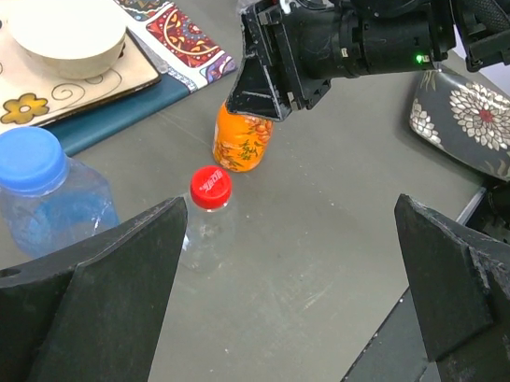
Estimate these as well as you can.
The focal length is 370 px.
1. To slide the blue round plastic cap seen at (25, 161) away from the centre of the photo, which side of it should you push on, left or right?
Right.
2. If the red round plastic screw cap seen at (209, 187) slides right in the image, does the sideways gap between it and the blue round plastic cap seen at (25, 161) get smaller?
No.
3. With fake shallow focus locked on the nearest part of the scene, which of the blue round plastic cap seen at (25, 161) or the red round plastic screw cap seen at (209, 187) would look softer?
The red round plastic screw cap.
